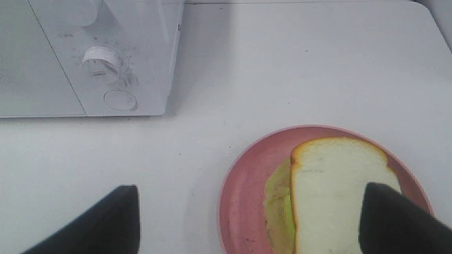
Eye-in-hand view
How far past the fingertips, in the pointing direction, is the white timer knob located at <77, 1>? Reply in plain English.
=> Along where the gripper points, the separation between its tips and the white timer knob located at <77, 1> is 23.6 cm.
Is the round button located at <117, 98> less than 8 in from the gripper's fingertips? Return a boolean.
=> False
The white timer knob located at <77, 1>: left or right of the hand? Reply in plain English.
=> Relative to the end effector, the white timer knob located at <77, 1> falls on the left.
